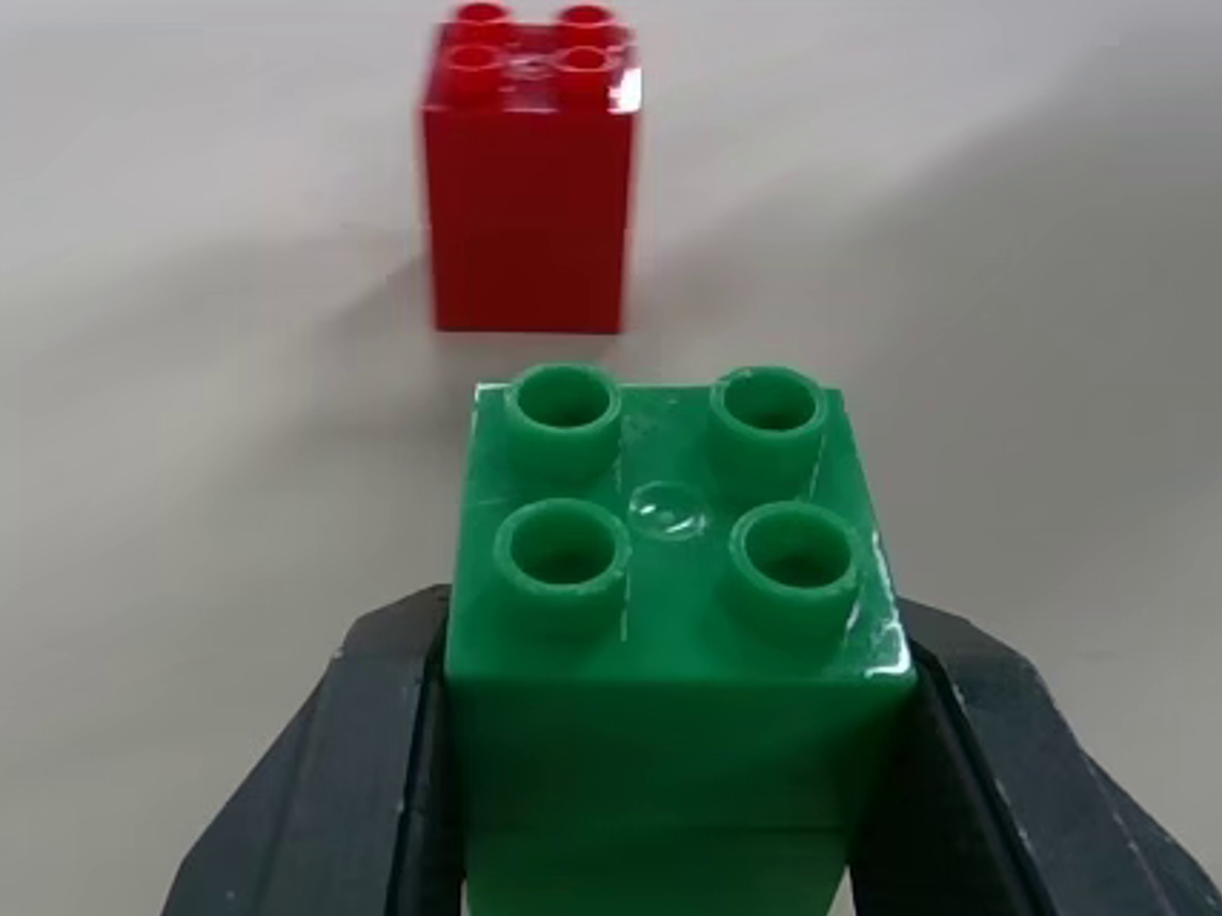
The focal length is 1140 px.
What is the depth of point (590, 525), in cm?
8.2
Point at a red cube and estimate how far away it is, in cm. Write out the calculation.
Pixel: (533, 176)
Opposite edges: (529, 24), (529, 333)
Size in the image = 333 − 24 = 309 px
Physical size ≈ 4.9 cm
Depth = focal length × physical size ÷ size in the image = 1140 × 4.9 ÷ 309 = 18.1 cm
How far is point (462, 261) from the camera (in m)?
0.183
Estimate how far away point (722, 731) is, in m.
0.079
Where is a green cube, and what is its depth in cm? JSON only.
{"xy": [662, 631], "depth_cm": 7.9}
